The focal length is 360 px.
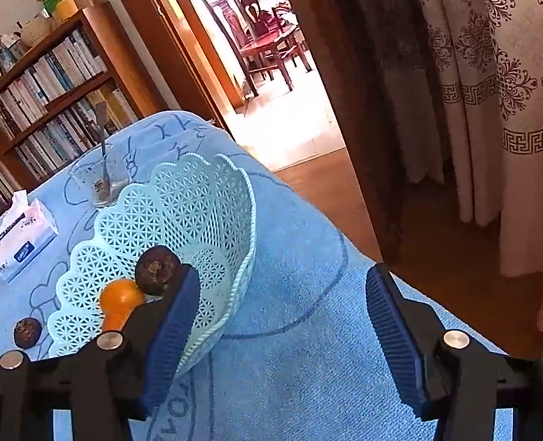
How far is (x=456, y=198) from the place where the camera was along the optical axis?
105.5cm

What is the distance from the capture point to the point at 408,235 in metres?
1.06

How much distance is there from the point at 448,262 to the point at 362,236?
358mm

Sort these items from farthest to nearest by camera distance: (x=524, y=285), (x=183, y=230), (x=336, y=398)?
(x=524, y=285) > (x=183, y=230) > (x=336, y=398)

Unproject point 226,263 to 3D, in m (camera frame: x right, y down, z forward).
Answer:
(-0.036, 0.034, 0.278)

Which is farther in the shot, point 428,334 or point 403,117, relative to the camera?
point 403,117

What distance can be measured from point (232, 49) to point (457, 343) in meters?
2.91

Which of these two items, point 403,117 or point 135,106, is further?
point 135,106

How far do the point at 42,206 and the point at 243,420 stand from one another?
497 mm

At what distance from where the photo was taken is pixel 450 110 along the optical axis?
0.75m

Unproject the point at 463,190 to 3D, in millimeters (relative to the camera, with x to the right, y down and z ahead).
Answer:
(546, -74, 905)

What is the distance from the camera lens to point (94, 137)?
136.9cm

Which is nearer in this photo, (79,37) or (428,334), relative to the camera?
(428,334)

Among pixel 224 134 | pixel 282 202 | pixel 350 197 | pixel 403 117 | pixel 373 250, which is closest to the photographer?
pixel 282 202

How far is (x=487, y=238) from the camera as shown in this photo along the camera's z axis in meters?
0.90

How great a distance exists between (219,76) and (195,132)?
2.14 m

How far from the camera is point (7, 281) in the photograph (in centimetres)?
42.9

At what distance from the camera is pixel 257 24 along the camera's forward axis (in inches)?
108.55

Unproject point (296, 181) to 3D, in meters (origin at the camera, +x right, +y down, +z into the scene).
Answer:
(0.117, -0.180, 1.655)

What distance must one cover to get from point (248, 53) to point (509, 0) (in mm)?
2534

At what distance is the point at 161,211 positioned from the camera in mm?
328

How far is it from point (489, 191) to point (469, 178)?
69 millimetres

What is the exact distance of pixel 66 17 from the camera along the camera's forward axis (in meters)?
0.98
